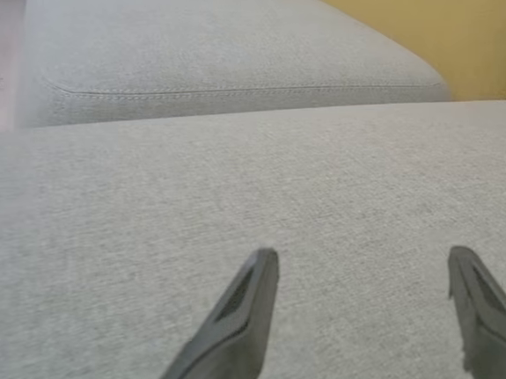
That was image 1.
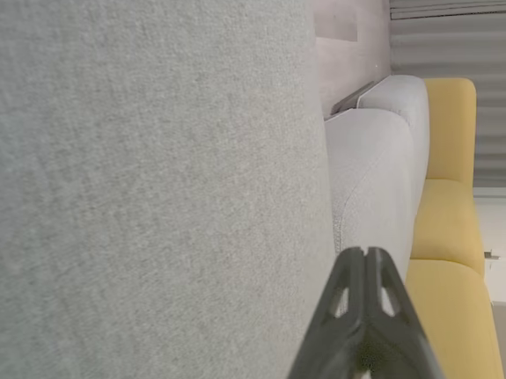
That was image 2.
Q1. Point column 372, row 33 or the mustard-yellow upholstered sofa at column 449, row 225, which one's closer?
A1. the mustard-yellow upholstered sofa at column 449, row 225

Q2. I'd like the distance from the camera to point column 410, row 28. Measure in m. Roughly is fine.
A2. ~3.33 m

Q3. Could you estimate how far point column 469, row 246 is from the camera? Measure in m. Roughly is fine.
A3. ~1.70 m

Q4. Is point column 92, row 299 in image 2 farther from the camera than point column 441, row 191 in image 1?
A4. no

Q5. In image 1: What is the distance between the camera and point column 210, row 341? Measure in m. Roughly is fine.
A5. ~0.08 m

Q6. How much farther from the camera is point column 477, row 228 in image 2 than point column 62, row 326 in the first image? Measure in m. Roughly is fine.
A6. 1.76 m

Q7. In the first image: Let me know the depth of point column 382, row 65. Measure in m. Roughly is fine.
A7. ~0.59 m

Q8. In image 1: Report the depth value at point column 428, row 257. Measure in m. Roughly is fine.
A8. ~0.18 m

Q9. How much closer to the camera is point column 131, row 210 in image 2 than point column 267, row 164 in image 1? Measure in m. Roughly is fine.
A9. 0.09 m

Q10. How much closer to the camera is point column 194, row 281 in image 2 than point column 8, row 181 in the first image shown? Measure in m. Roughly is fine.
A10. 0.05 m

